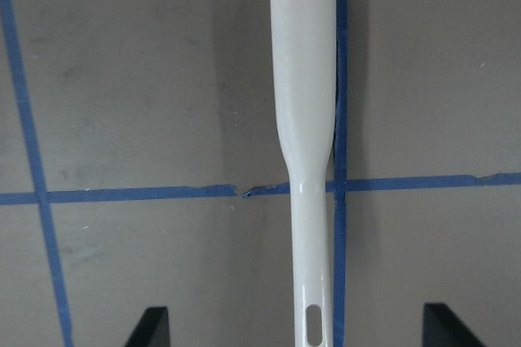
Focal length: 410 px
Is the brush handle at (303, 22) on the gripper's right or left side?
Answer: Right.
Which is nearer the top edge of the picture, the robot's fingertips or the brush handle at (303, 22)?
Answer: The brush handle at (303, 22).
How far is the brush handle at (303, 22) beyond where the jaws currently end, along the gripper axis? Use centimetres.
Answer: 10.1 cm.
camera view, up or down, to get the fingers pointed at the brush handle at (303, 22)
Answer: Up.
